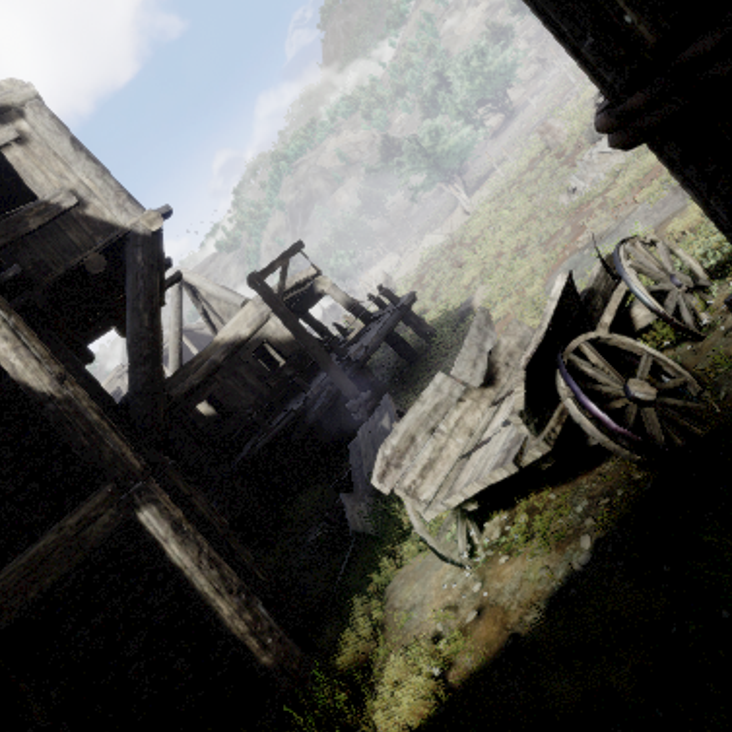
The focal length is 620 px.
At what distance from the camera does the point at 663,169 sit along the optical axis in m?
13.5

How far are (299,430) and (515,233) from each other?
11111 mm

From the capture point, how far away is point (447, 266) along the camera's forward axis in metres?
27.9

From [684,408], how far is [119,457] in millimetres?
4706

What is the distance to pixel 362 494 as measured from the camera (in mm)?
10659

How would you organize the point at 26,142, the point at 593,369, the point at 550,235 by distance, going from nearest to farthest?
1. the point at 593,369
2. the point at 26,142
3. the point at 550,235

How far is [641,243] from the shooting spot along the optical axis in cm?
612

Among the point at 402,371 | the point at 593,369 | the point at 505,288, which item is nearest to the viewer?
the point at 593,369

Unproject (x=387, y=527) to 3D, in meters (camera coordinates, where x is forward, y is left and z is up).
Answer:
(8.97, -0.24, -2.17)

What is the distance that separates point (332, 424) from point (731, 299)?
17326 millimetres

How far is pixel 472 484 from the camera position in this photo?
5.06m

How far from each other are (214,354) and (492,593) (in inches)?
582

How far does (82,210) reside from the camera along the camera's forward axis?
325 inches

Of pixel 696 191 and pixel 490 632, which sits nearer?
pixel 696 191

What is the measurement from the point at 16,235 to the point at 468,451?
652 centimetres

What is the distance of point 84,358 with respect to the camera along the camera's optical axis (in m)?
12.0

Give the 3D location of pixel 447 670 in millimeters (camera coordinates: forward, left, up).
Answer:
(5231, -584, -2315)

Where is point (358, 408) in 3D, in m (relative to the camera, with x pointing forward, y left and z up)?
(13.56, 0.23, -0.86)

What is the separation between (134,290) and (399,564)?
4883 millimetres

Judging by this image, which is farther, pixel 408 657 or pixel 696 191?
pixel 408 657

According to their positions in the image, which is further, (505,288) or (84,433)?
(505,288)

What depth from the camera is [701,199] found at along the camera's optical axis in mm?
1450

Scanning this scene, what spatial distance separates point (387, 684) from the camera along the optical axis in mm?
5611
